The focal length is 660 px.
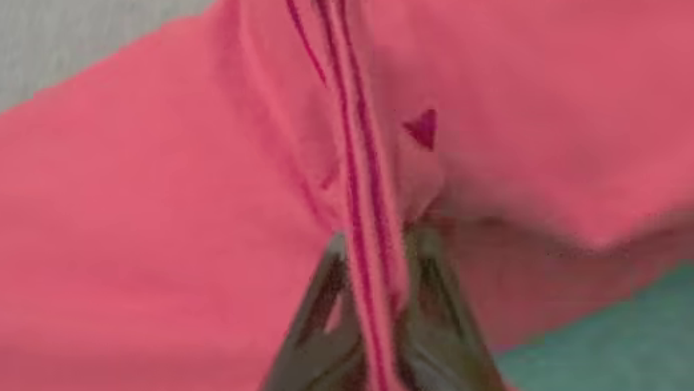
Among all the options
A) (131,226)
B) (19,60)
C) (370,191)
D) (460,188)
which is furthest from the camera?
(19,60)

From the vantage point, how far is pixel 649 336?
0.135 metres

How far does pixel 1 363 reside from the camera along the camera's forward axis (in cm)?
13.4

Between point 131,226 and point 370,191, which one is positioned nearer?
point 370,191

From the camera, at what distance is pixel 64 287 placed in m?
0.138

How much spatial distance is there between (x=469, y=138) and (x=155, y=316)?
0.231 ft

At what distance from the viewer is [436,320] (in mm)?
87

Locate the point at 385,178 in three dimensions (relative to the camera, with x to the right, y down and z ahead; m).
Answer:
(0.006, -0.003, 0.098)

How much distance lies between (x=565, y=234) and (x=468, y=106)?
30 millimetres

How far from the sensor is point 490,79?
0.410 ft

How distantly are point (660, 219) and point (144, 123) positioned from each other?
4.28 inches

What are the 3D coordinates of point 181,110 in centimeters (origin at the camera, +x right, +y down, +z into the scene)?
(-3.6, -1.9, 14.7)

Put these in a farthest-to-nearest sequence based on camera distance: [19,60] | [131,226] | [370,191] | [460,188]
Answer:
[19,60], [131,226], [460,188], [370,191]

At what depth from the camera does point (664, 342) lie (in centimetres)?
13.4

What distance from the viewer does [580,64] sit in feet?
0.406

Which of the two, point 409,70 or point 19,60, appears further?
point 19,60

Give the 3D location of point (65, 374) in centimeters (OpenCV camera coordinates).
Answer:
(-5.5, 3.5, 13.1)

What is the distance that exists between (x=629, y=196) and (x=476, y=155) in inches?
1.07

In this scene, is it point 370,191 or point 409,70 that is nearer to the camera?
point 370,191

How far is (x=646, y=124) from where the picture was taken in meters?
0.114

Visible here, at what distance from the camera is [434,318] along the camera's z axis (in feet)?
0.287

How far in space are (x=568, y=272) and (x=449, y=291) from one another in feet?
0.171

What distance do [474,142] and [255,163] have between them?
0.045 meters
